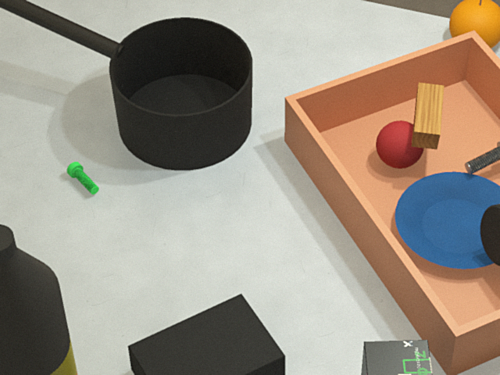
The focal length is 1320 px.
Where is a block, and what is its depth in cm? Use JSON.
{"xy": [427, 116], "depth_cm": 151.2}
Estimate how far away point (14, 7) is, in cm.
159.8
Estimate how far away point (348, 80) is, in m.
1.563
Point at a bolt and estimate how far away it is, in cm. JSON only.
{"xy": [483, 160], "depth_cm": 152.9}
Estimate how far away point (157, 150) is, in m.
1.552
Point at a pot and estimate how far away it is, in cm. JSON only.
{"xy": [170, 84], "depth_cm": 166.4}
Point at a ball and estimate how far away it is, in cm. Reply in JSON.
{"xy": [398, 145], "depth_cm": 152.5}
